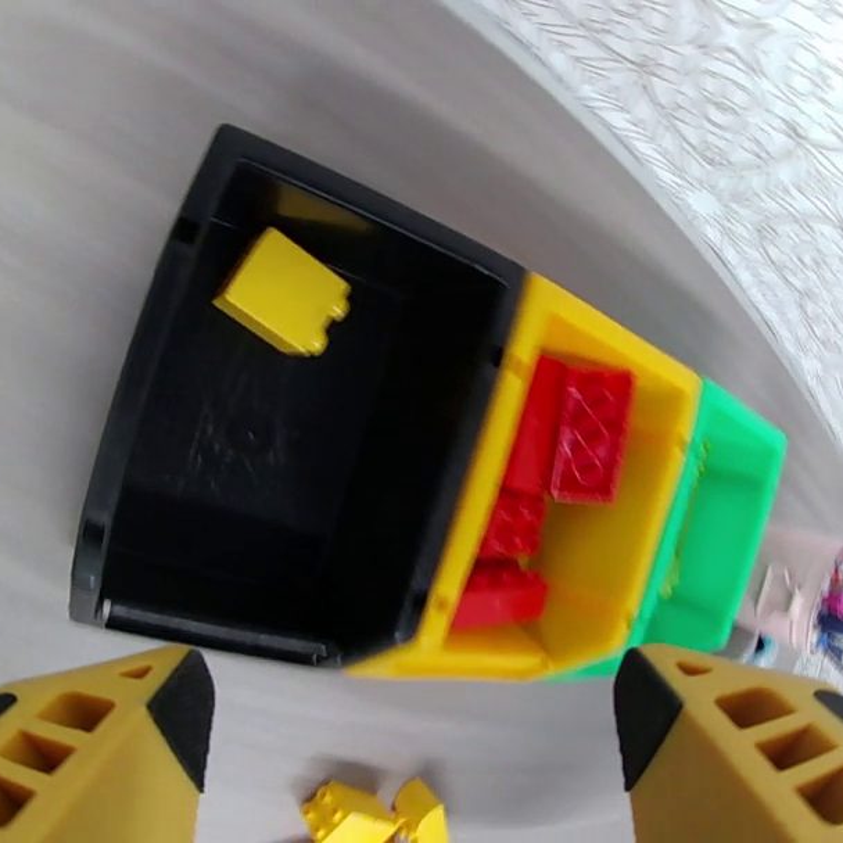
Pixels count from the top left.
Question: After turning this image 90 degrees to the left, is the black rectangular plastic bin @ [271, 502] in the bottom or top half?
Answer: bottom

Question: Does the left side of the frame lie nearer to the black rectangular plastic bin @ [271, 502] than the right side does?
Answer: yes

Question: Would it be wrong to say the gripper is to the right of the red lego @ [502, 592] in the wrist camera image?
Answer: yes

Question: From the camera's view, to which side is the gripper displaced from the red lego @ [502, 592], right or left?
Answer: left

